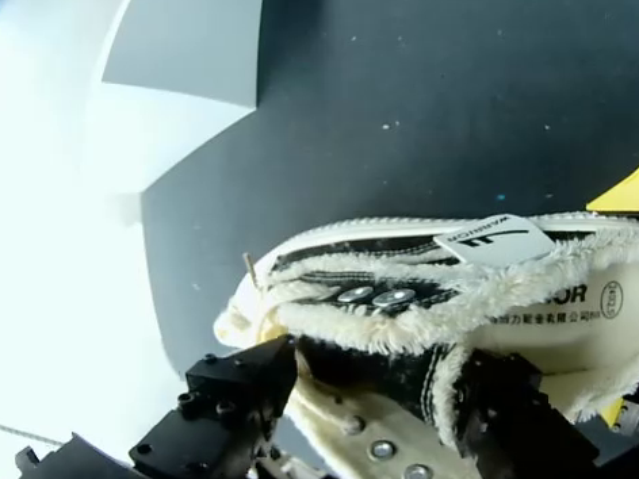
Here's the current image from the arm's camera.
The estimated depth of pixel x=459, y=42 from the camera is 12.1 cm.
From where the picture was taken, pixel x=133, y=153 is about 26.4 cm away.
Pixel x=173, y=207 sits 35.9 cm from the camera.
Seen from the camera, of pixel x=228, y=123 and pixel x=409, y=23 the further one is pixel x=228, y=123.
In the comparison between pixel x=271, y=138 and pixel x=210, y=180, the closer to the camera is pixel x=271, y=138.
The vector from pixel x=210, y=180 to pixel x=173, y=207 has a length of 11.4 cm.
A straight line from pixel x=409, y=23 to pixel x=133, y=153 would be 29.8 cm long.
